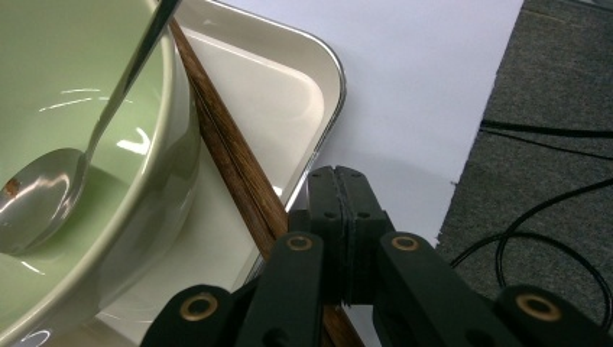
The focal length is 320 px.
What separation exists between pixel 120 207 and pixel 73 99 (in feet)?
0.321

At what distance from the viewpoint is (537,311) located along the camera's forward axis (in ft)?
0.166

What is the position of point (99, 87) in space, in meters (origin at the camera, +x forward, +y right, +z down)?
(0.127, -0.084, -0.035)

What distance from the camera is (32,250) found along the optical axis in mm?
115

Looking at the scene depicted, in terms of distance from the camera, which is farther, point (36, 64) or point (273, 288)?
point (36, 64)

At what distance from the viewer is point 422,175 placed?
13.0 centimetres

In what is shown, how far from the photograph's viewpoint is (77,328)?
11.5 cm

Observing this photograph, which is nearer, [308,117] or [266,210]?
[266,210]

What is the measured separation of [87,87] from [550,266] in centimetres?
88.1

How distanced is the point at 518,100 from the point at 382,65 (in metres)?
0.854

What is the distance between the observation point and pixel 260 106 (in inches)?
5.68

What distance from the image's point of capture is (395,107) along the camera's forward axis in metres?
0.140

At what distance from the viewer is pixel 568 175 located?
0.748 meters

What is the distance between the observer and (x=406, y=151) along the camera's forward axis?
0.133m

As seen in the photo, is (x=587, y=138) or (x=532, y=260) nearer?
(x=532, y=260)

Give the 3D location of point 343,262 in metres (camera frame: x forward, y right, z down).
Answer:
(0.077, 0.009, 0.022)

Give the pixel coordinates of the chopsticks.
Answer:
(232, 158)

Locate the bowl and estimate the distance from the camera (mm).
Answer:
[71,109], 131 mm

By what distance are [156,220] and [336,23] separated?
0.420 feet

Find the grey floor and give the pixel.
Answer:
(550, 180)
